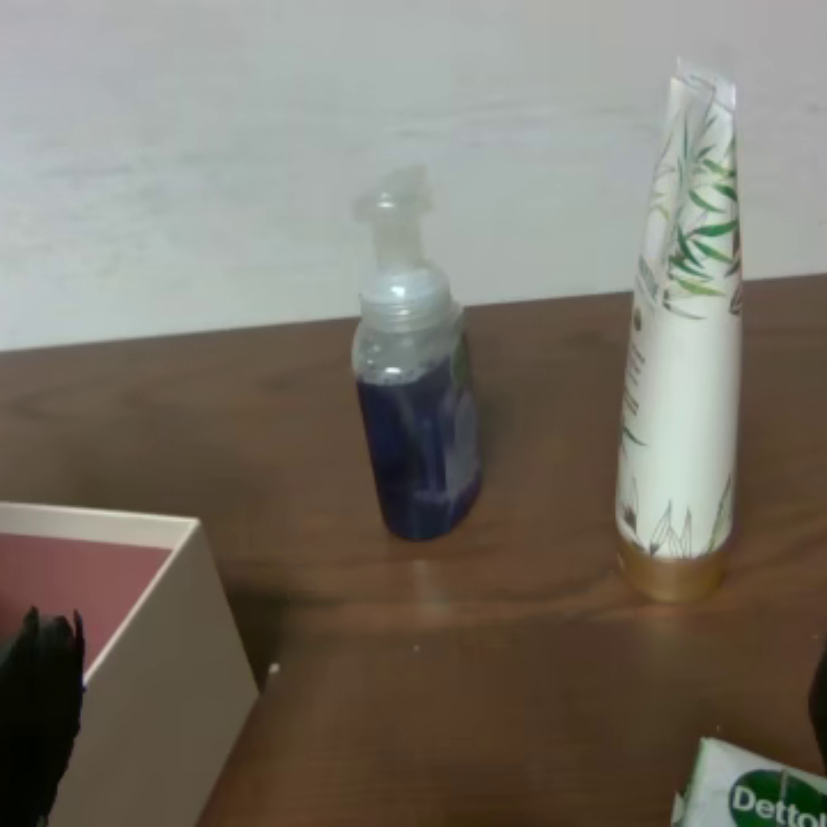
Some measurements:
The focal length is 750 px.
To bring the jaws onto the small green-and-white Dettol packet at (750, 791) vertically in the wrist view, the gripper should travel 12.0 cm down.
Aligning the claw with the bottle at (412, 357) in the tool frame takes 1.5 cm left and 4.3 cm down.
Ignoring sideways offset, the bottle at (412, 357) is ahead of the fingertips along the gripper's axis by 23.5 cm.
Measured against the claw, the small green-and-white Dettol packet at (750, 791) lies right.
